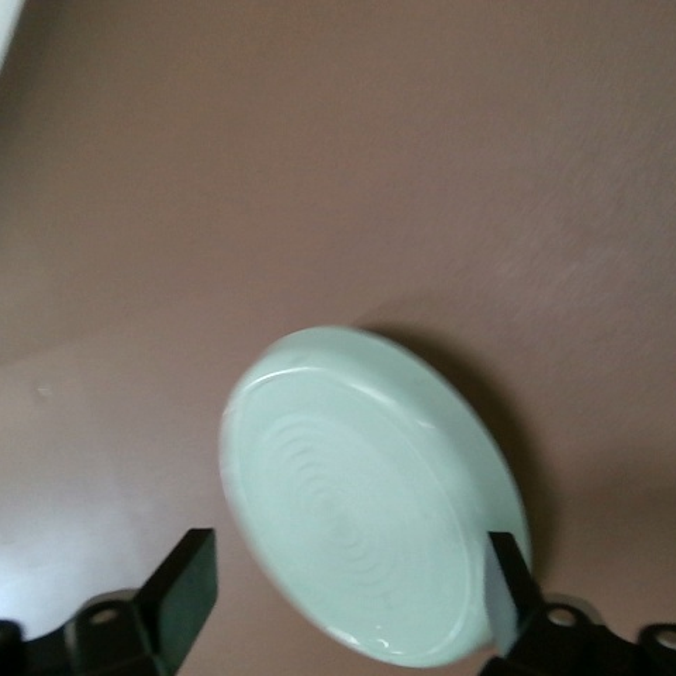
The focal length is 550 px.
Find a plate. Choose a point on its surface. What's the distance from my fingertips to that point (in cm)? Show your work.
Where the fingertips would meet: pixel (350, 550), depth ≈ 16.4 cm
Plate: pixel (348, 552), depth ≈ 28.3 cm
Forward = object depth - fingertip depth = 28.3 - 16.4 = 11.9 cm
Right of the fingertips ≈ -0.8 cm
Down from the fingertips ≈ 4.6 cm
Distance = √(forward² + right² + down²) = √(11.9² + (-0.8)² + 4.6²) = 12.8 cm
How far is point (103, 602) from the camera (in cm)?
11.1
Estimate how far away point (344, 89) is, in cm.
26.6
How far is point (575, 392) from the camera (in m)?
0.215
